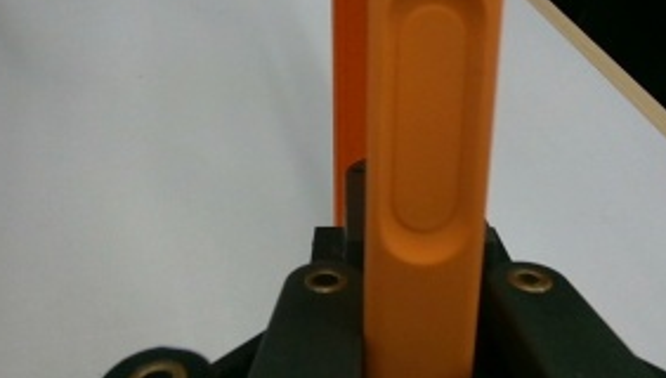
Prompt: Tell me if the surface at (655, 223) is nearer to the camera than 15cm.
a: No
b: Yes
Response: a

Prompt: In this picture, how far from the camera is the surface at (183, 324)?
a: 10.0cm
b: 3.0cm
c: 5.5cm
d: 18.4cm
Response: d

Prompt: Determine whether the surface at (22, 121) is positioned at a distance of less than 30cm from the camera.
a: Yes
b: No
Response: a

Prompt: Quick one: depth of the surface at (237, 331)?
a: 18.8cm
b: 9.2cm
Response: a

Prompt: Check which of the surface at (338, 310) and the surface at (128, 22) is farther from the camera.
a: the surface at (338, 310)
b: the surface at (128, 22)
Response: b

